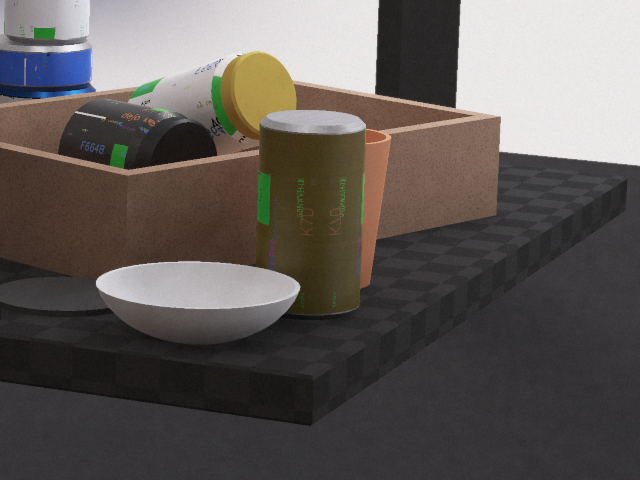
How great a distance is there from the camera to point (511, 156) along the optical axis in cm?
630.5

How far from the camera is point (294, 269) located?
1578mm

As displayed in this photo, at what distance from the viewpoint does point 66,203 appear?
167.7 centimetres

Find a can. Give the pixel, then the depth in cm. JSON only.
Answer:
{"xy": [312, 208], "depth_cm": 156.9}

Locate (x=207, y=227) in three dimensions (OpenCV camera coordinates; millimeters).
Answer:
(-74, -8, 1696)

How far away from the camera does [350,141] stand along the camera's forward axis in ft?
5.151

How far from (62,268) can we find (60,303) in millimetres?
99

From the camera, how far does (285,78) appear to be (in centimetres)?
187.6

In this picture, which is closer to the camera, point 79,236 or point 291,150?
point 291,150

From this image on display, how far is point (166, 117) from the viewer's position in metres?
1.832

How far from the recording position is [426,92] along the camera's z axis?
16.886 ft

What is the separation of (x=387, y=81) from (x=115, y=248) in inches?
132.66

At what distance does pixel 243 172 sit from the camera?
1712 millimetres

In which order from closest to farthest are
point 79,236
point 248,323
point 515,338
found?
1. point 248,323
2. point 79,236
3. point 515,338

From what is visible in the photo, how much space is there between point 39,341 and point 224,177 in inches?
9.02

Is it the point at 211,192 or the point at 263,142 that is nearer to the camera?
the point at 263,142

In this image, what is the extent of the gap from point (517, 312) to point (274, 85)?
2.900 meters

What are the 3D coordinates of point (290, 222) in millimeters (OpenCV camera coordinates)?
(-18, -11, 1573)
